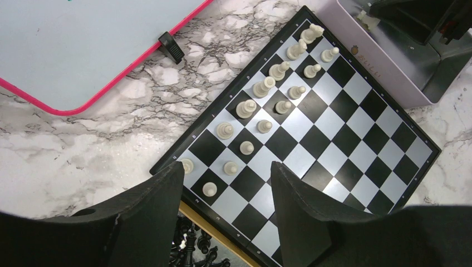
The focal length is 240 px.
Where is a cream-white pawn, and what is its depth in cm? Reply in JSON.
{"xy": [328, 54], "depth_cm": 30.3}
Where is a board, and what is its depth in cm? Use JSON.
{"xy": [346, 139], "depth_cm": 31.2}
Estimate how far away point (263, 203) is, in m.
0.288
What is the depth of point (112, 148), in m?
0.273
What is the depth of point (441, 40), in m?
0.269
